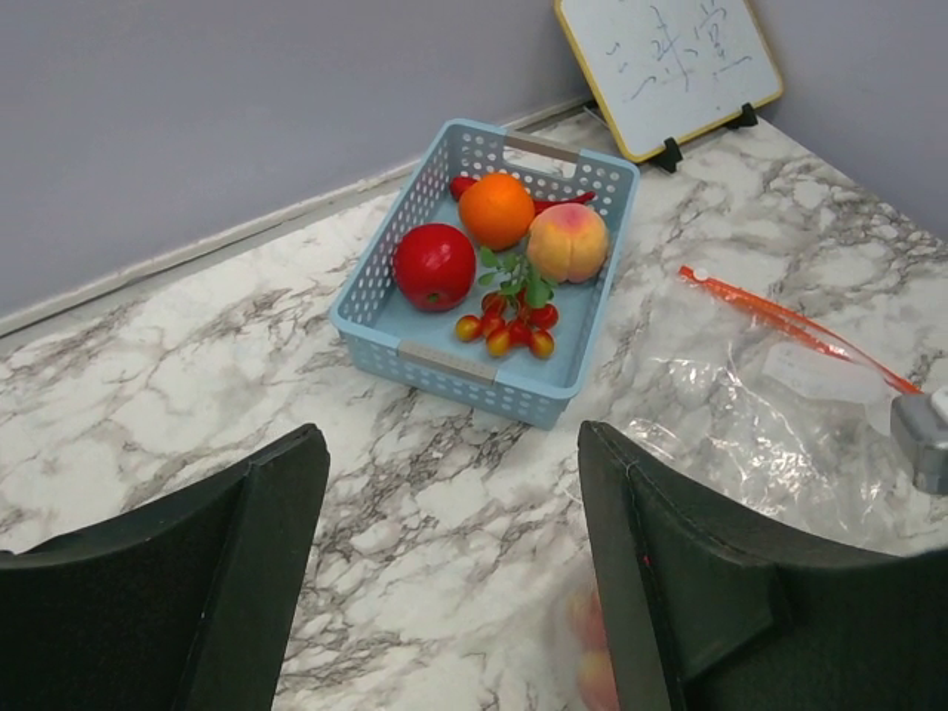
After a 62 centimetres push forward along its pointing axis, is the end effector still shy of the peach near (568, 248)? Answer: no
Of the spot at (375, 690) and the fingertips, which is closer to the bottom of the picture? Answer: The spot at (375, 690) is nearer the bottom of the picture than the fingertips.
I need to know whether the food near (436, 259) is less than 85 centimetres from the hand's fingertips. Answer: yes
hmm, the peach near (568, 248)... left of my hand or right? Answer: Right for the peach near (568, 248).
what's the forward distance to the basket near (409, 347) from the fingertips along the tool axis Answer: I'd say 8.7 inches.
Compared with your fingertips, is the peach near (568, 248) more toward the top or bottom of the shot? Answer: The peach near (568, 248) is closer to the top edge than the fingertips.
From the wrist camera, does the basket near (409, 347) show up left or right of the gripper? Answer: Left, I think.
